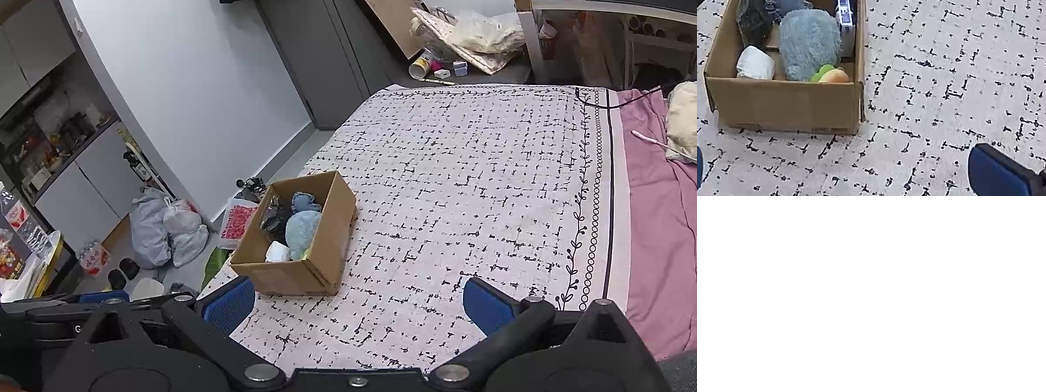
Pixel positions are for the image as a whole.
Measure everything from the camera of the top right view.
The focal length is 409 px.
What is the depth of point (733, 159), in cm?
41.7
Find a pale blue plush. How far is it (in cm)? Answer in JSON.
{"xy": [810, 44], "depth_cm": 44.2}
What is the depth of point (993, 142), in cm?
41.7
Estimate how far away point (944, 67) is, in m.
0.50
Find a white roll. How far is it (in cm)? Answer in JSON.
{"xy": [756, 64], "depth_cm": 46.1}
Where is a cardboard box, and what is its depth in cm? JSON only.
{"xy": [786, 106], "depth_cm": 39.9}
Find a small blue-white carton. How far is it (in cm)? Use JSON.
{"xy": [844, 14], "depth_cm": 48.4}
